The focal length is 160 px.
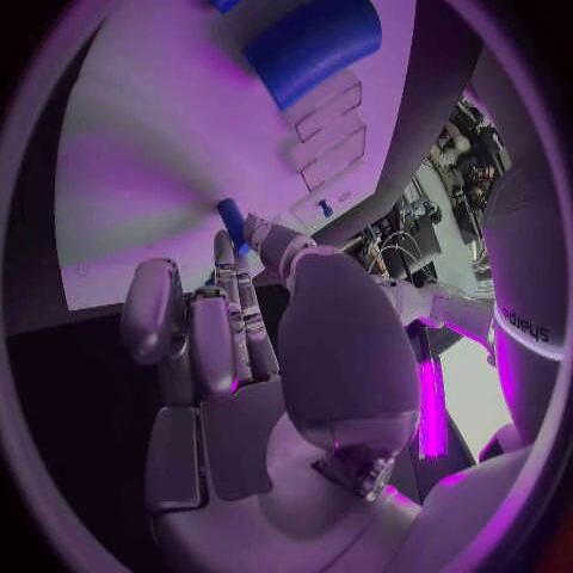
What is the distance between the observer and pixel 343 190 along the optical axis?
0.222 m

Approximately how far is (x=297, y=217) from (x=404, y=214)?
4.744 ft

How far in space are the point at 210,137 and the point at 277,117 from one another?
0.155 ft

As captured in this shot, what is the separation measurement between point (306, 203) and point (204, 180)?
0.447 ft

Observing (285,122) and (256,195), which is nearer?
(285,122)

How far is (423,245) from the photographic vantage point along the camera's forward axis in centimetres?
112.9

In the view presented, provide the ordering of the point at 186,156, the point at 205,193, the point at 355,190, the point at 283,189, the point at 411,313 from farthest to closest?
the point at 411,313, the point at 355,190, the point at 283,189, the point at 205,193, the point at 186,156

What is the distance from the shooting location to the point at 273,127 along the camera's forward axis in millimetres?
95

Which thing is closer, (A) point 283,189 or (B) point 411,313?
(A) point 283,189

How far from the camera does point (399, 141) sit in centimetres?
16.1

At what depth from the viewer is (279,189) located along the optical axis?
0.164 meters

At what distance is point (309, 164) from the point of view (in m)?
0.122

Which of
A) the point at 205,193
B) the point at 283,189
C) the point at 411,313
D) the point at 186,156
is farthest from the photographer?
the point at 411,313

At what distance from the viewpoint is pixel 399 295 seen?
34.0cm

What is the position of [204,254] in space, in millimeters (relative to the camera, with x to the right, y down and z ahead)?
(-106, -34, 201)

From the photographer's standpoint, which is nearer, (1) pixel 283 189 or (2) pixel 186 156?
(2) pixel 186 156

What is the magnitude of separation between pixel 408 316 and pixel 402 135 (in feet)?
1.125

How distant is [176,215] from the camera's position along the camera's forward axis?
11.8cm

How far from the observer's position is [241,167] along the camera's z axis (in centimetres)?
11.6

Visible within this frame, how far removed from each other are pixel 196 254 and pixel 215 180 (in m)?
0.101

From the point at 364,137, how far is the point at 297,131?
0.067 meters

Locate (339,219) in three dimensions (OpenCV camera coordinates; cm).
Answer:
(13.3, -12.7, 35.5)

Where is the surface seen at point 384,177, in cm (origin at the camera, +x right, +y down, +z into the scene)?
(20.3, -17.4, 25.6)
